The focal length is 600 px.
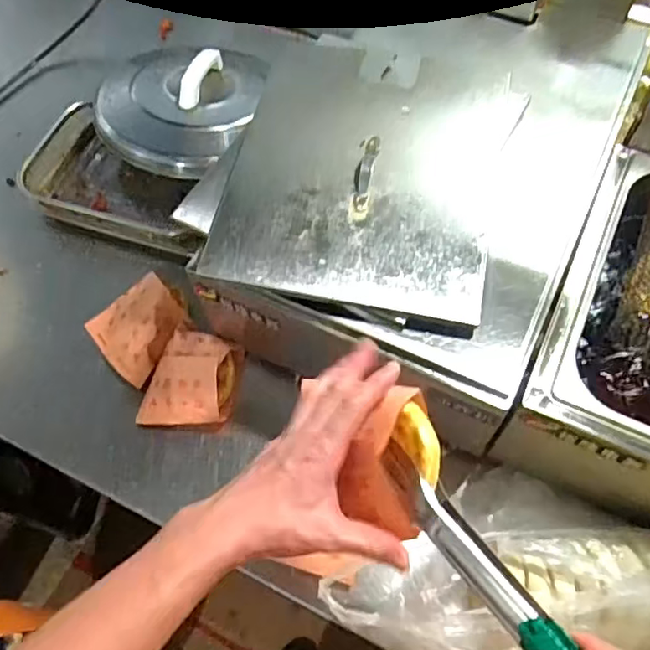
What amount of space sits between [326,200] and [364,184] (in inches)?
1.61

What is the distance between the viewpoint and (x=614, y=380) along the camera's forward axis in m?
0.618

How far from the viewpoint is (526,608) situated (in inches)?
14.90

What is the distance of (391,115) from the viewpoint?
62.1 centimetres

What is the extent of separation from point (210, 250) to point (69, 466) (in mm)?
337

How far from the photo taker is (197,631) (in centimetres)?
129.9

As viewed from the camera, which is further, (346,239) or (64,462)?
(64,462)

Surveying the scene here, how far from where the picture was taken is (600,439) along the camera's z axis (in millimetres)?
528

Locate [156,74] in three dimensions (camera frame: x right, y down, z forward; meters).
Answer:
(-0.240, -0.356, 0.851)

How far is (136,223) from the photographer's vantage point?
84.1 centimetres

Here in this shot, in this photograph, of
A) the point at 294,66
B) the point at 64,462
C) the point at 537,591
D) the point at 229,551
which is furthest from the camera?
the point at 64,462

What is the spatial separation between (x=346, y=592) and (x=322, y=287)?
1.062 feet

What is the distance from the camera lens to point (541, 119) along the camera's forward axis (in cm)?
63.4

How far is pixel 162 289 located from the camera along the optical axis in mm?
751

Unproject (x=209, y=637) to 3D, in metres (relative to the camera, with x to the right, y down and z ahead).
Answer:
(-0.250, 0.679, 1.296)

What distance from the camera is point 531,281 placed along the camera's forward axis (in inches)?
22.55

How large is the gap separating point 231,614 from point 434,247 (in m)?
1.107

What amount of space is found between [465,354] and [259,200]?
0.247 m

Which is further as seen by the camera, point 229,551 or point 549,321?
point 549,321

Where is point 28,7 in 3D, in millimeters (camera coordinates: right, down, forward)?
(-574, -614, 1155)

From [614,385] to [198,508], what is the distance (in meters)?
0.441

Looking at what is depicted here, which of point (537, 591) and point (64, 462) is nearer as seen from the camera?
point (537, 591)

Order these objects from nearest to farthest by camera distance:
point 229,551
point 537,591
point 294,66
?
point 229,551 → point 537,591 → point 294,66
